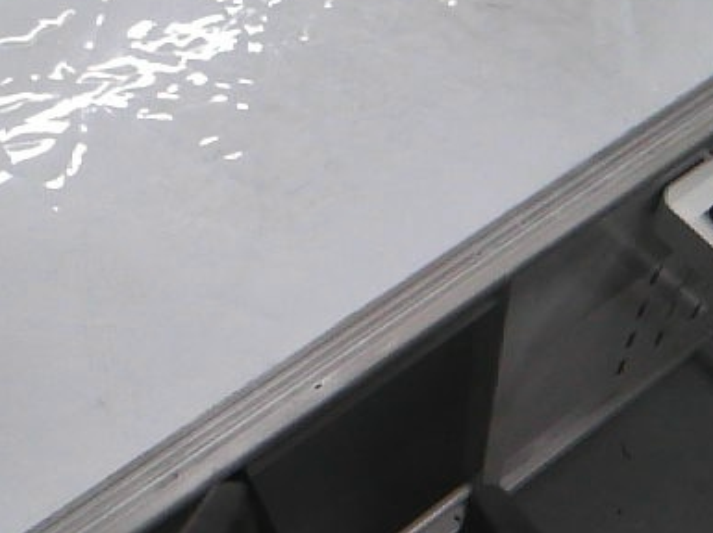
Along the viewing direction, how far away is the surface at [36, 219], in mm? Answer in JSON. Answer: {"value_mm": 238}
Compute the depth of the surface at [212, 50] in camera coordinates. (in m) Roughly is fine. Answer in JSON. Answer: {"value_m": 0.25}
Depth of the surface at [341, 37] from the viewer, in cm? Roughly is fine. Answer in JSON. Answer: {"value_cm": 27}
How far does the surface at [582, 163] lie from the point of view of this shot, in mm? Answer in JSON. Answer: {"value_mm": 310}
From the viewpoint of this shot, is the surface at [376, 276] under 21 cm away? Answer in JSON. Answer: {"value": false}
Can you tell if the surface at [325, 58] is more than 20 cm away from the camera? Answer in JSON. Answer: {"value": true}
